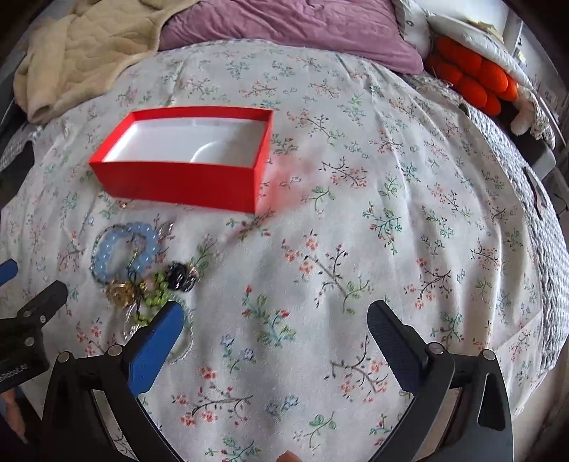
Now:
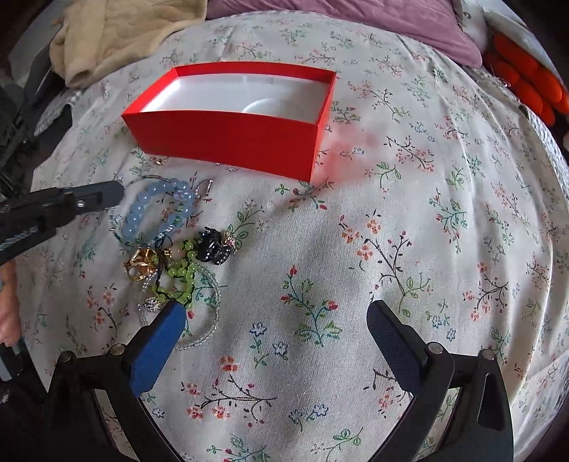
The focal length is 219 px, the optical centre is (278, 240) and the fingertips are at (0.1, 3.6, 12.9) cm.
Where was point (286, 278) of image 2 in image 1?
[244, 296]
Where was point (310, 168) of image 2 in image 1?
[254, 202]
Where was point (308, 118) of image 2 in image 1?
[247, 160]
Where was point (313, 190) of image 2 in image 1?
[258, 220]
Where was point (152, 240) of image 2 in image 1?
[127, 277]
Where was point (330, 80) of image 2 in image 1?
[267, 119]
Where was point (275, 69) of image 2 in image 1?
[219, 112]
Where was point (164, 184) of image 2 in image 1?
[131, 227]
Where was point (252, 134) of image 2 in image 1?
[202, 179]
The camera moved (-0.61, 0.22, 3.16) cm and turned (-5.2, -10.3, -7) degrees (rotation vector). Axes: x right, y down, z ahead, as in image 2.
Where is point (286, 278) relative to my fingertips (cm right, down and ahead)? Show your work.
In image 1: (244, 296)
Lens distortion: small
Without the rotation = (244, 296) rotated by (5.2, 10.3, 7) degrees = (279, 273)
Disparity in x = 279 - 286 = -7 px, too small to triangulate
Depth by eye ≈ 14.0 cm
Right of the camera = (x - centre x) · depth / focal length = (286 - 278) · 14.0 / 219 = 0.5 cm
Down from the camera = (y - centre y) · depth / focal length = (278 - 240) · 14.0 / 219 = 2.4 cm
Offset = (right, down, depth) - fingertips = (0.5, 2.4, 14.0) - (0.1, 3.6, 12.9) = (0.4, -1.2, 1.1) cm
If I closed now, would that point be between the fingertips? maybe
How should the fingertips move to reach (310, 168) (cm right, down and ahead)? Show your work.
In image 1: (254, 202)
Lens distortion: too large to triangulate
Depth by eye ≈ 15.1 cm
Right of the camera ≈ 2.3 cm
Down from the camera ≈ -5.2 cm
Offset = (right, down, depth) - fingertips = (2.3, -5.2, 15.1) - (0.1, 3.6, 12.9) = (2.2, -8.8, 2.2) cm
If I closed now, would that point be between the fingertips? no
